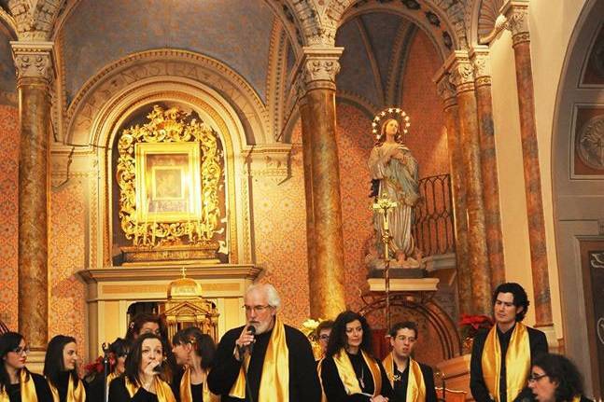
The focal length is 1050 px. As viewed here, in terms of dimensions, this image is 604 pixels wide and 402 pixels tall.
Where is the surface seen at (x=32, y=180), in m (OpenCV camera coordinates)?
(-3.41, -0.26, 13.31)

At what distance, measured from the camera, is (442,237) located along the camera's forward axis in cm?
1700

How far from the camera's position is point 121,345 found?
8.02 meters

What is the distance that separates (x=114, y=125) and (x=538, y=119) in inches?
325

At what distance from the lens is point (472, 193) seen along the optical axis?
47.7 ft

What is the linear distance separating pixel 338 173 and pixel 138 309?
5.43 m

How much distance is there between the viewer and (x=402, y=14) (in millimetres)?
15609

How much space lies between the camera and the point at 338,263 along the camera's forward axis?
13914 mm

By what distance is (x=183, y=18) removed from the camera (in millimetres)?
18469

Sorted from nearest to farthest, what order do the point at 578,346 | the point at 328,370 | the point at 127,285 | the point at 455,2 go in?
the point at 328,370, the point at 578,346, the point at 455,2, the point at 127,285

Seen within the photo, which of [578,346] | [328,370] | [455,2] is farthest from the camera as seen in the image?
[455,2]

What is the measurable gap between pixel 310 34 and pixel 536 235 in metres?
4.24

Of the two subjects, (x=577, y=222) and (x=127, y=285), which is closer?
(x=577, y=222)

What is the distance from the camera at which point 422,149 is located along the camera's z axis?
59.3ft

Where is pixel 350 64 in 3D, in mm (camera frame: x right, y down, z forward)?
(876, -2458, 19000)

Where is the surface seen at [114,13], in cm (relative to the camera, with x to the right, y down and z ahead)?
(-322, -322, 1808)

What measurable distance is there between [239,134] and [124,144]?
203cm

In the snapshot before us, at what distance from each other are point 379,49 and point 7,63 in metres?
6.46

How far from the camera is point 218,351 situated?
6137mm

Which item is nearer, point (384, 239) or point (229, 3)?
point (384, 239)

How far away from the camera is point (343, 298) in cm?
1387

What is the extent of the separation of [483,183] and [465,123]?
0.89 m
